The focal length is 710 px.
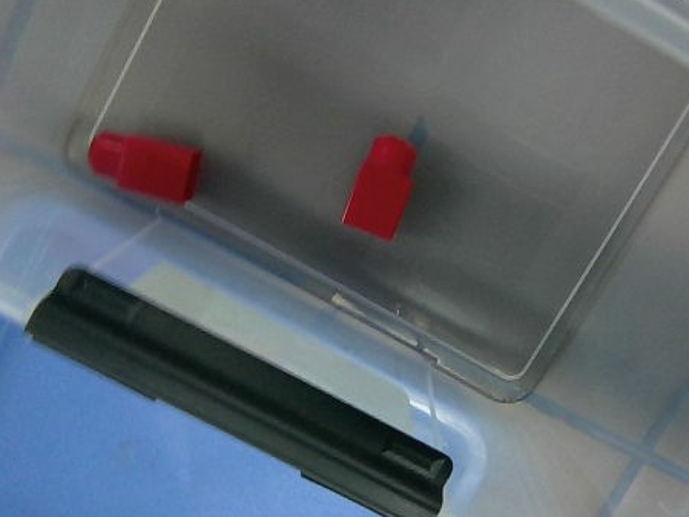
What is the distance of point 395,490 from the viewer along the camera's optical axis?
0.954 ft

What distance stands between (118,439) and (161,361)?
215mm

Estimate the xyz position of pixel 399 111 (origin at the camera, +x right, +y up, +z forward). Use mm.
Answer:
(34, 90, 433)

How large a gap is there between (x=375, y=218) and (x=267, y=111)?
0.094m

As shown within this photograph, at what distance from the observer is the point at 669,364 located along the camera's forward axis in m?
0.458

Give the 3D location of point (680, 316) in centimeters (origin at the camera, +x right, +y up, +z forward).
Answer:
(22.1, -3.8, 45.2)

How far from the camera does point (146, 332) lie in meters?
0.290

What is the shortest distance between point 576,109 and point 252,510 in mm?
336

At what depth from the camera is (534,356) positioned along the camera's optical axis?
1.501 feet

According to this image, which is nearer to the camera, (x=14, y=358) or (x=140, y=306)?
(x=140, y=306)

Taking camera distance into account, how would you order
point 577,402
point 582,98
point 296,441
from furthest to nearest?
point 577,402 → point 582,98 → point 296,441

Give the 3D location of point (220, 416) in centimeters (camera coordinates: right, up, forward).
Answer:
(-5.0, -6.3, 28.8)

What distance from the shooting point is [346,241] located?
0.447 metres

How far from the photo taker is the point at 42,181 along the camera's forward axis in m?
0.412

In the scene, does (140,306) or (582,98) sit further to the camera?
(582,98)

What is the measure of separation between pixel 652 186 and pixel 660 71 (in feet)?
0.232

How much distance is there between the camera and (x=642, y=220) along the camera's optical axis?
0.442 metres

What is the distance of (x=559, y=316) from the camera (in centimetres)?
45.3

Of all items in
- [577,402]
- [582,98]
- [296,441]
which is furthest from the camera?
[577,402]

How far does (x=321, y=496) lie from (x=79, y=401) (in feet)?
0.556

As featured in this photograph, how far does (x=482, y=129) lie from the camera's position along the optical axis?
43.4 cm

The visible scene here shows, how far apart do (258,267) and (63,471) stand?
189mm

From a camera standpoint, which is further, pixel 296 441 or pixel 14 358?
pixel 14 358
